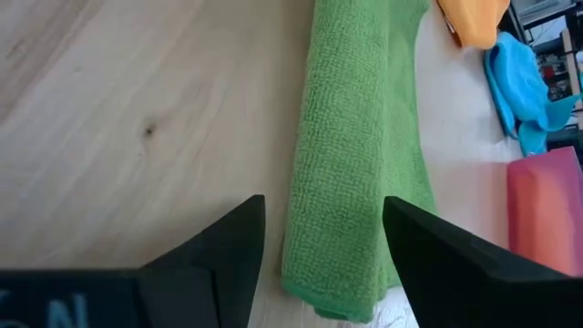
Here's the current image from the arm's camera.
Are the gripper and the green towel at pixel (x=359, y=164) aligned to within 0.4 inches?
No
